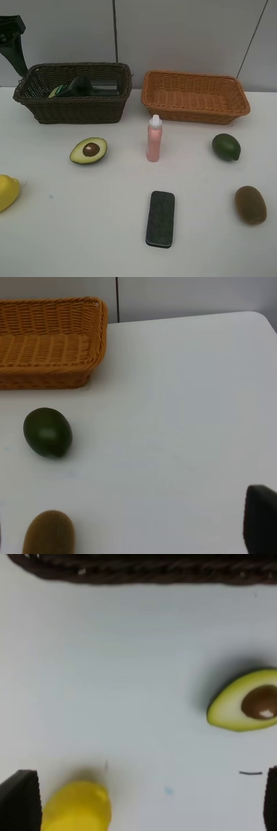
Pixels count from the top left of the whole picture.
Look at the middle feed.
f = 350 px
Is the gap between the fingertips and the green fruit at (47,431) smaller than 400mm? yep
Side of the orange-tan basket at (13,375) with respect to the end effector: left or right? left
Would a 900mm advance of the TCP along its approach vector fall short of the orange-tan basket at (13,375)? nope
